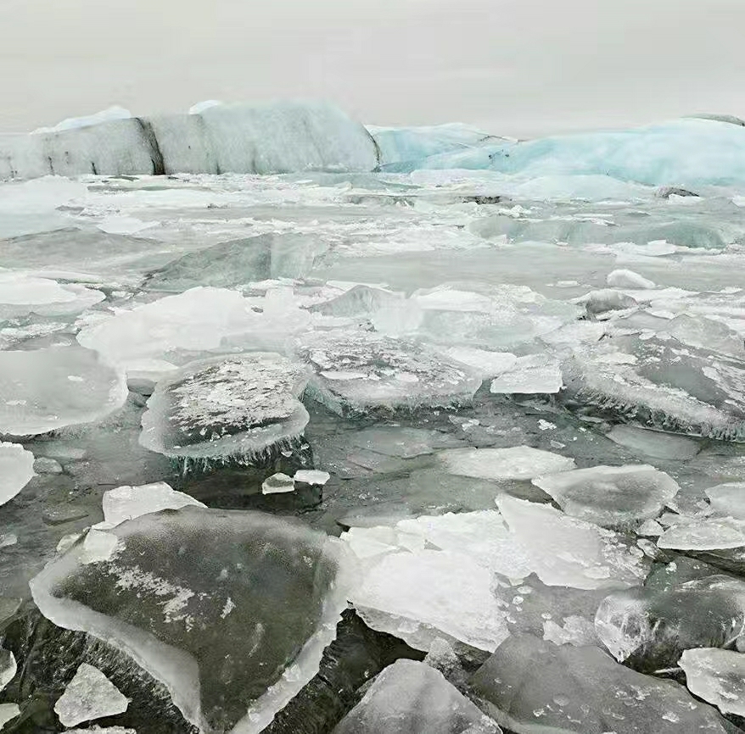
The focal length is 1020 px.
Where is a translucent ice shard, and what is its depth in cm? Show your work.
Pixel: (209, 606)
Edges: (33, 581), (333, 626)
Apparent size = √((333 − 33)² + (626 − 581)²) = 303 px
Real size ≈ 107.9 cm
Distance from the camera = focal length × real size ÷ apparent size = 1020 × 107.9 ÷ 303 = 363.2 cm
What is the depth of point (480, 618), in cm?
367.7
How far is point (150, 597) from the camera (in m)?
3.628
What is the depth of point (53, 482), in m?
4.443
